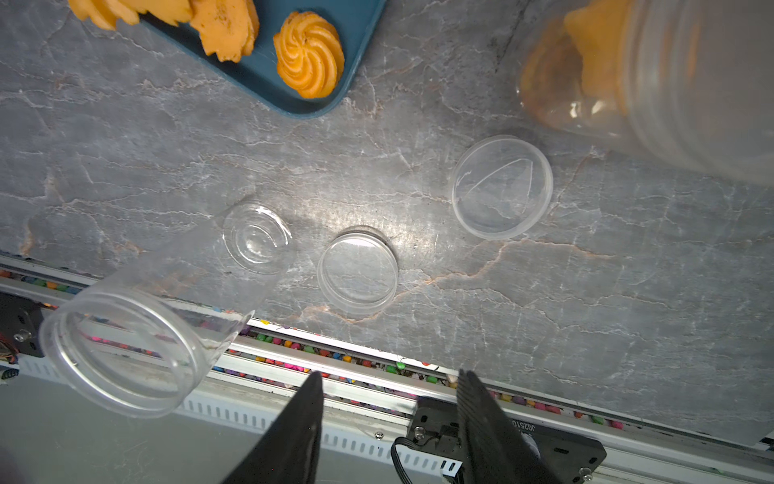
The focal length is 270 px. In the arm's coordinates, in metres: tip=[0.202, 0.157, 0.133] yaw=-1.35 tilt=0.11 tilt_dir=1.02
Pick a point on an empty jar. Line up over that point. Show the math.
Empty jar: pixel (147, 327)
Spot straight below the gripper: (403, 239)
Gap right in the picture ≈ -0.107 m
Gap up in the picture ≈ 0.003 m
Picture right, in the arm's axes = (cos(yaw), sin(yaw)) = (cos(-1.35), sin(-1.35)) = (0.219, -0.976)
Picture up, in the arm's axes = (-sin(yaw), cos(yaw)) = (0.976, 0.219)
Move = gap right * picture right + gap up * picture up = -0.107 * (0.219, -0.976) + 0.003 * (0.976, 0.219) = (-0.021, 0.105) m
Target = tip + move = (0.202, 0.157) + (-0.021, 0.105) = (0.181, 0.262) m
Length of the move = sqrt((-0.021)^2 + 0.105^2) = 0.107 m
Lined up before the move (within 0.02 m)? 0.107 >= 0.02, so no
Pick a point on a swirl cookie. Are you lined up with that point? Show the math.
Swirl cookie: pixel (310, 58)
Spot straight below the gripper: (403, 239)
Gap right in the picture ≈ -0.056 m
Gap up in the picture ≈ 0.112 m
Picture right, in the arm's axes = (cos(yaw), sin(yaw)) = (cos(-1.35), sin(-1.35)) = (0.219, -0.976)
Picture up, in the arm's axes = (-sin(yaw), cos(yaw)) = (0.976, 0.219)
Move = gap right * picture right + gap up * picture up = -0.056 * (0.219, -0.976) + 0.112 * (0.976, 0.219) = (0.097, 0.079) m
Target = tip + move = (0.202, 0.157) + (0.097, 0.079) = (0.299, 0.236) m
Length of the move = sqrt(0.097^2 + 0.079^2) = 0.125 m
Lined up (within 0.02 m)? 0.125 >= 0.02, so no
